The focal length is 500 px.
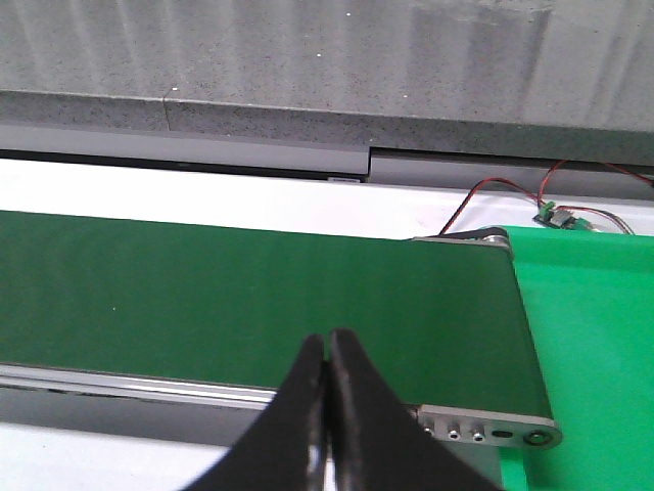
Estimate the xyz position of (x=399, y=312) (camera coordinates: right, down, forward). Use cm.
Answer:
(5.2, 5.5, 34.8)

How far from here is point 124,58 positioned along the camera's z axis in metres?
0.625

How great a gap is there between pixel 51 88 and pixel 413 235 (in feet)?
1.392

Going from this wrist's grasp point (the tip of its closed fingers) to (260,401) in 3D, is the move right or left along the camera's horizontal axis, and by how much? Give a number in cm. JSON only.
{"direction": "left", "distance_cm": 4.1}

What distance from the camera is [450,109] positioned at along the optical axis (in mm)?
532

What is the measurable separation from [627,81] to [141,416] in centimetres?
62.4

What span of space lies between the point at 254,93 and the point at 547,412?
0.421 m

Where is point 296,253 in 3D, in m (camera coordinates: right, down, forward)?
(-0.021, 0.015, 0.394)

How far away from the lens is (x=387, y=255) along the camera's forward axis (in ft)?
1.289

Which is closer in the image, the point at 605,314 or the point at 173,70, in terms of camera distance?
the point at 605,314

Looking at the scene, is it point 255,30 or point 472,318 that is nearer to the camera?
point 472,318

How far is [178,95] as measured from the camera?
0.546m

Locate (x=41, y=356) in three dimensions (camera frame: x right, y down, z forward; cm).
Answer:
(-17.6, 7.6, 31.6)

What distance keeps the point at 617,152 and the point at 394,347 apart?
354 millimetres

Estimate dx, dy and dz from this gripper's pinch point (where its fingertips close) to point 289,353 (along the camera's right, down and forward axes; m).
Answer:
(-0.025, 0.044, 0.205)

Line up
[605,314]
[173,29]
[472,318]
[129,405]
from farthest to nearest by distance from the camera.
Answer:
[173,29] → [605,314] → [472,318] → [129,405]

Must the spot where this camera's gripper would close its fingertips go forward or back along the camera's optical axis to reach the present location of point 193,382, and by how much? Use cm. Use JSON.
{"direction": "forward", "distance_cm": 18.9}

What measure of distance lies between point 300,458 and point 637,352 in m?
0.425

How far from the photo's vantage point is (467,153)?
0.581 meters

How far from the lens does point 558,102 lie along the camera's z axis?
21.55 inches

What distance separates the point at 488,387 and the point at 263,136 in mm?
357

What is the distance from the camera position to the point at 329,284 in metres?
0.369

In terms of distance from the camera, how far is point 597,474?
32.7 cm

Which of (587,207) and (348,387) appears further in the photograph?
(587,207)

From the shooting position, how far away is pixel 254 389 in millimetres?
302

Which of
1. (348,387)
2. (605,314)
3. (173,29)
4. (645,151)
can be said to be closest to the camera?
(348,387)

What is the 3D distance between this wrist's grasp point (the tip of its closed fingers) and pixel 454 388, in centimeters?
20.8
